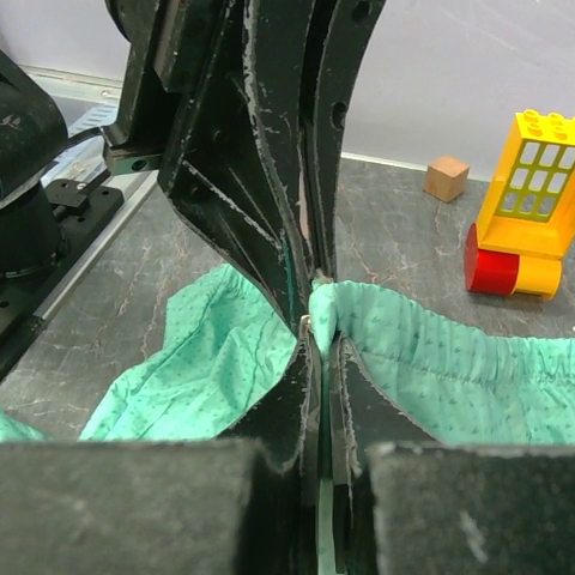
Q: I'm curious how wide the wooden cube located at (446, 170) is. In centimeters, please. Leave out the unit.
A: 3.9
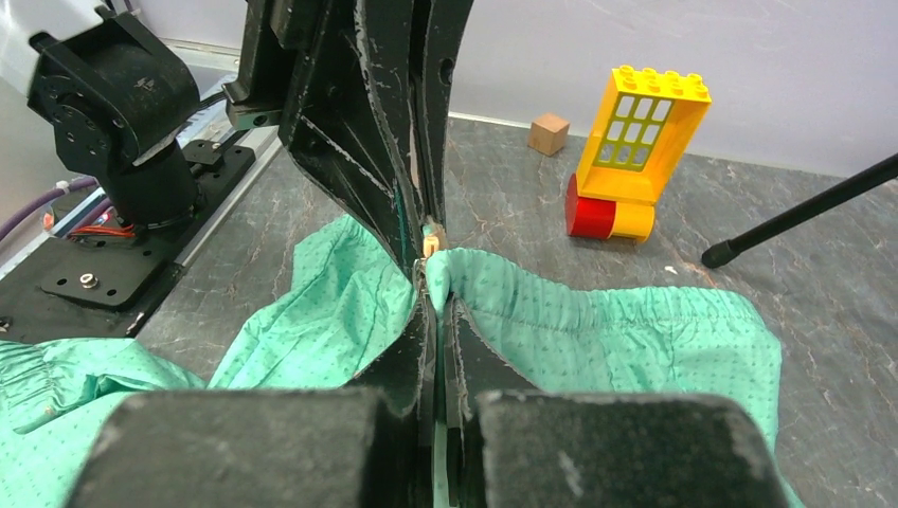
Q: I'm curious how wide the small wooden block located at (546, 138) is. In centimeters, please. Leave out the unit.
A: 3.8
